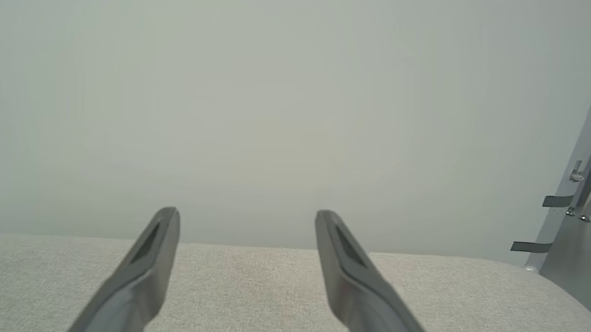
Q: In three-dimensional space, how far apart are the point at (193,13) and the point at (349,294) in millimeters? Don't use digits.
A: four hundred ninety-two millimetres
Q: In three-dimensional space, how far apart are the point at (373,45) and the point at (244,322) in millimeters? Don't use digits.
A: three hundred ninety-two millimetres
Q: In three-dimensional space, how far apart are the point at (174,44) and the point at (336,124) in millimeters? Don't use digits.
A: two hundred sixty-eight millimetres
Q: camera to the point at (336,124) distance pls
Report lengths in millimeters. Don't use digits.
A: five hundred thirty-nine millimetres
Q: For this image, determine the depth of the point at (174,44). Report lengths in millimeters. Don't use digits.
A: four hundred ninety-two millimetres
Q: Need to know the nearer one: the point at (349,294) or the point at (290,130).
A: the point at (349,294)
